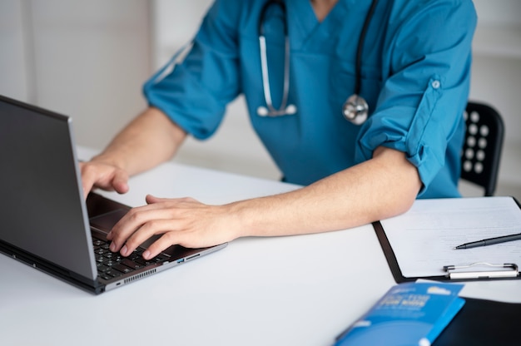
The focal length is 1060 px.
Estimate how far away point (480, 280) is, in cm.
145.0
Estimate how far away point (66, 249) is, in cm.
138.8
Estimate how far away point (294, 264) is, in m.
1.499
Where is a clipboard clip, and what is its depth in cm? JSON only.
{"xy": [482, 272], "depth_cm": 145.5}
